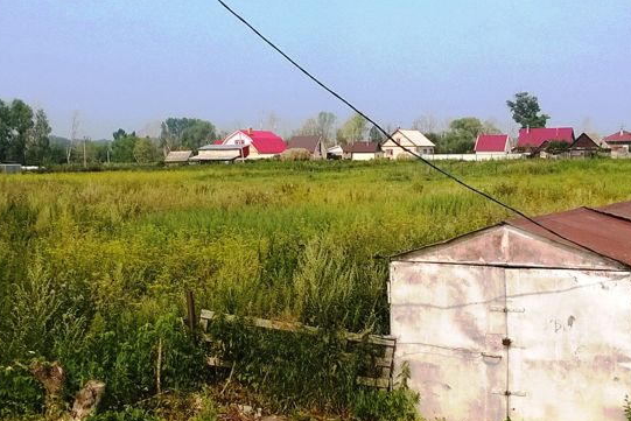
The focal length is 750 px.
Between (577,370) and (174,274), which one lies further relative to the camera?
(174,274)

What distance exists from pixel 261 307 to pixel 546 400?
3.42m

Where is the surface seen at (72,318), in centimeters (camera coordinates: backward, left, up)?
(-810, 261, -117)

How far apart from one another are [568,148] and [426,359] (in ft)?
239

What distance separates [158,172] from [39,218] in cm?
3224

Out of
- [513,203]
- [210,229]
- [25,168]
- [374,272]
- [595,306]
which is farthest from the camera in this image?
[25,168]

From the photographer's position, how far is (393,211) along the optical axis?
1785 centimetres

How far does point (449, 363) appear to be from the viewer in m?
7.79

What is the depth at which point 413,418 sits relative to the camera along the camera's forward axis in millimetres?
7945

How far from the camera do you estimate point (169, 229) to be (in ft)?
47.0

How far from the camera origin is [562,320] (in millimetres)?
7230

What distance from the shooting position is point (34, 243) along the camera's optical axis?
12.4 m

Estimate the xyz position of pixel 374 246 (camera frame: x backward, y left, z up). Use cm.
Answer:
(-1183, -93, -57)

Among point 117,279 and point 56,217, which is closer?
point 117,279

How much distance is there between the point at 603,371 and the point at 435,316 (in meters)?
1.72

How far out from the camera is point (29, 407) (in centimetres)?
691

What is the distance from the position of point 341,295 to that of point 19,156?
7692 cm

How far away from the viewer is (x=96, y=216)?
54.2ft

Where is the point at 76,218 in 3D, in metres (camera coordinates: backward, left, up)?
(-15.98, 5.06, -0.18)

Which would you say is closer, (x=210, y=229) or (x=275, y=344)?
(x=275, y=344)

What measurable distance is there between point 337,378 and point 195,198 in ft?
46.7

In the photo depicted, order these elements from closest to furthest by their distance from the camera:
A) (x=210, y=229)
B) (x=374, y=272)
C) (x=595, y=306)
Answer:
(x=595, y=306), (x=374, y=272), (x=210, y=229)

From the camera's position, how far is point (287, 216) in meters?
16.5
